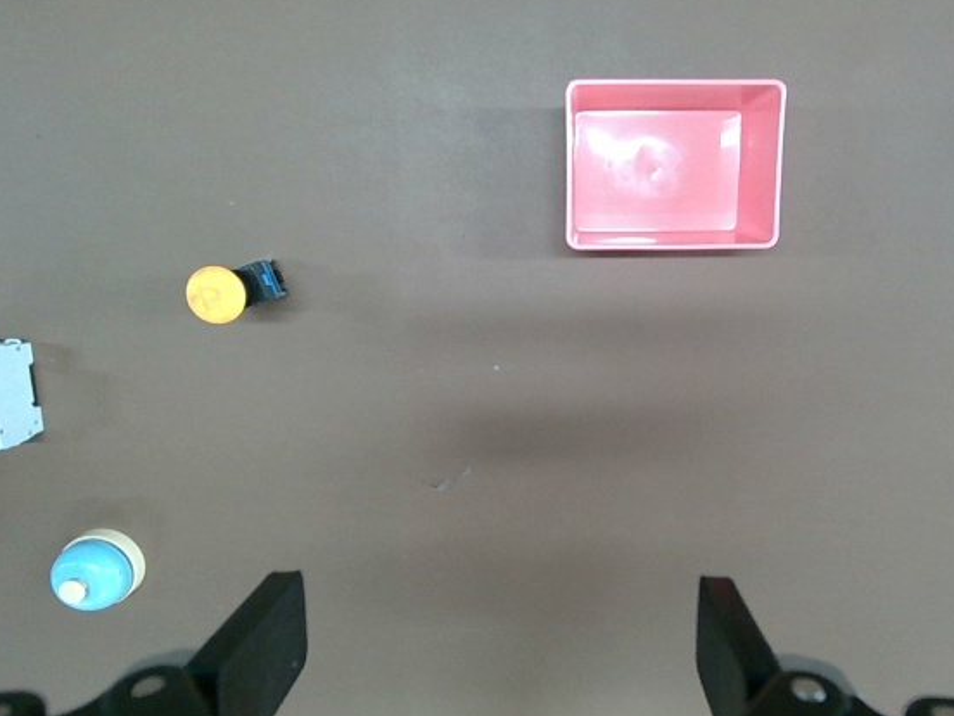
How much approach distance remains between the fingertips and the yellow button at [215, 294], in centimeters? 29.0cm.
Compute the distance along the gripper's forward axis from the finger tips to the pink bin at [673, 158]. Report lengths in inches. 14.4in.
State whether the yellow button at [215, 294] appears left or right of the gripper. Left.
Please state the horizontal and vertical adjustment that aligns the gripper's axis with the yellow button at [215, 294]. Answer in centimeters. Left: 21.1cm, then up: 6.4cm.
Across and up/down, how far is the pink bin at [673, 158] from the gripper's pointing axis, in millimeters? Right: 106mm, then up: 165mm.
